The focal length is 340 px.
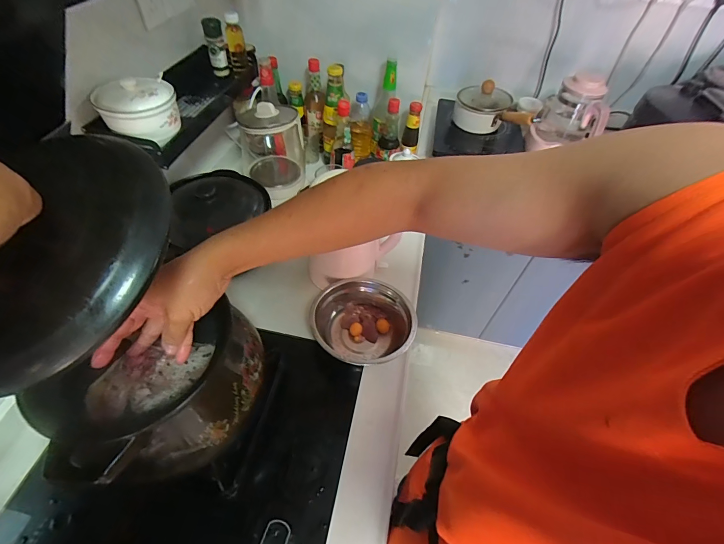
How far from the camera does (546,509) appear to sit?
0.743 feet

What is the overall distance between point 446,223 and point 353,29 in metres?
1.001

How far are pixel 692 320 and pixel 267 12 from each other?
112.0 cm

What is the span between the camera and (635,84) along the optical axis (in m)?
1.286

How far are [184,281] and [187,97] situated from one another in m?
0.568

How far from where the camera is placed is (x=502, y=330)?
56.12 inches

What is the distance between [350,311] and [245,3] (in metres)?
0.845

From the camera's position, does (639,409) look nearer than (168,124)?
Yes

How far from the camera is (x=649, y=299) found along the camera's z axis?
21.2 cm

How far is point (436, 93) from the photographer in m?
1.308

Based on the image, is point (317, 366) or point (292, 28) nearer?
point (317, 366)

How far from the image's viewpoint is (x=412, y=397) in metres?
1.387

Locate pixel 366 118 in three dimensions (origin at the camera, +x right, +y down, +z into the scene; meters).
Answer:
(0.012, -0.444, 0.989)

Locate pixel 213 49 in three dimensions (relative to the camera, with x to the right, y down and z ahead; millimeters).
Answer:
(-328, -490, 754)

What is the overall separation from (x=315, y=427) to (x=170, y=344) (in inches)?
12.24

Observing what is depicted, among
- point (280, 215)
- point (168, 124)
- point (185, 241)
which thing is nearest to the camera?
point (280, 215)

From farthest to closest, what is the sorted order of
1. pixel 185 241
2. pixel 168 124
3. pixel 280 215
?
1. pixel 185 241
2. pixel 168 124
3. pixel 280 215

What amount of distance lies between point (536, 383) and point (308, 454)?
15.96 inches

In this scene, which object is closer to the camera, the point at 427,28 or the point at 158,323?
the point at 158,323

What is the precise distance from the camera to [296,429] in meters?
0.571

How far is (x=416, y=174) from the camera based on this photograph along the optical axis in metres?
0.357

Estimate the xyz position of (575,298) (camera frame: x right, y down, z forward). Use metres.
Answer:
(0.169, 0.021, 0.271)

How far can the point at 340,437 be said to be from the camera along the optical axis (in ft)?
1.872
